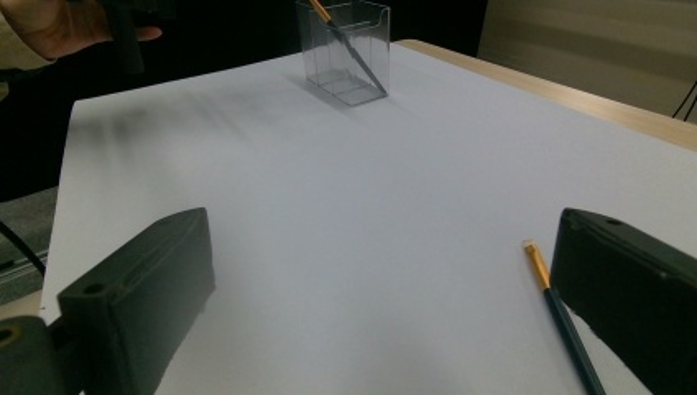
the camera and pixel (170, 313) less than 4.6 inches apart? (yes/no)
Yes.
What is the depth value of pixel (143, 353)? Use inches.
~2.3 inches.
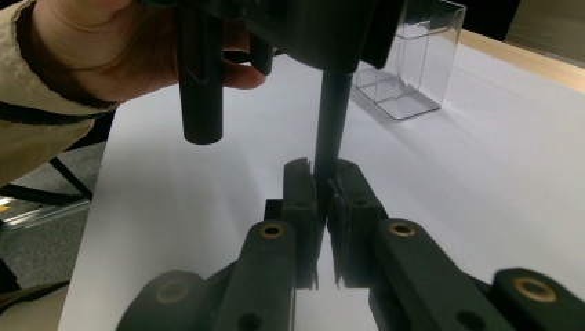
the camera and pixel (556, 72) less than 6 inches apart? (yes/no)
No.
What is the depth value of pixel (164, 135)? Use inches.
~13.6 inches.
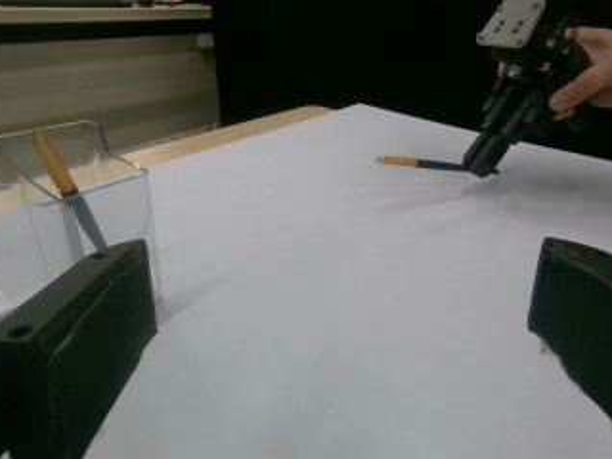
the camera and pixel (580, 182) less than 40 inches apart? (yes/no)
Yes.
What is the depth value of pixel (362, 44)? Use inches.
~55.3 inches.
